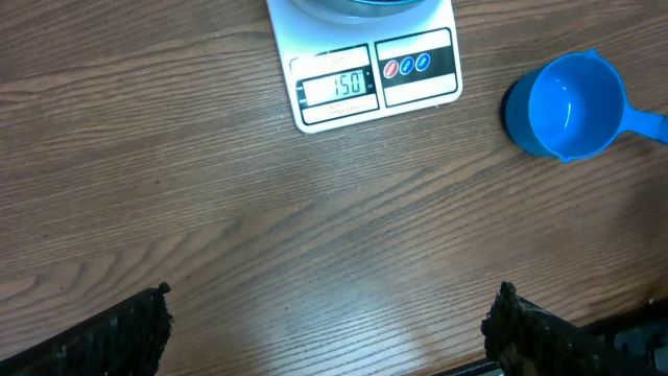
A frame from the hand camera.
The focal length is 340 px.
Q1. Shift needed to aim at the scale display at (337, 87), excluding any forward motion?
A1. Right: 0.3 cm / up: 2.2 cm

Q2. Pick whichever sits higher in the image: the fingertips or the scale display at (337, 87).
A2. The scale display at (337, 87)

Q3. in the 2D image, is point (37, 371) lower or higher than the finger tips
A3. Lower

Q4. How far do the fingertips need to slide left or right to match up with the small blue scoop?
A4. Right: 22.8 cm

